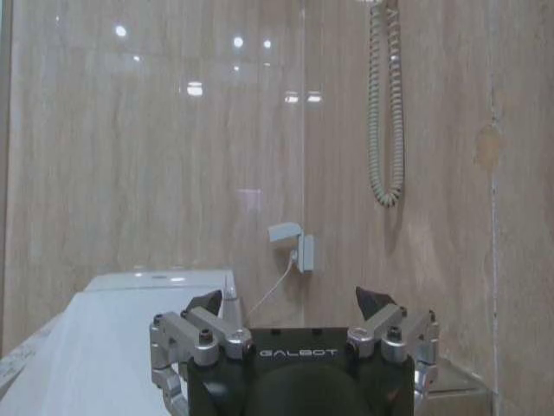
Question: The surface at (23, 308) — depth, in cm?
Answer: The distance from the camera to the surface at (23, 308) is 86.2 cm.

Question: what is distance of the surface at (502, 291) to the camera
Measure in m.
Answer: The distance between the lens and the surface at (502, 291) is 0.249 m.

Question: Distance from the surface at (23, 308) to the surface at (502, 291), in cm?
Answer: As the crow flies, the surface at (502, 291) to the surface at (23, 308) is 118.7 cm.

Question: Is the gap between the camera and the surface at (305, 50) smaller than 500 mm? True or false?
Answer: false

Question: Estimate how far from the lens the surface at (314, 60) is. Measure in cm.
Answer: Relative to the camera, the surface at (314, 60) sits at a depth of 92.2 cm.

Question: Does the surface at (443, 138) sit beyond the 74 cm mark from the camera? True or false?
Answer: false

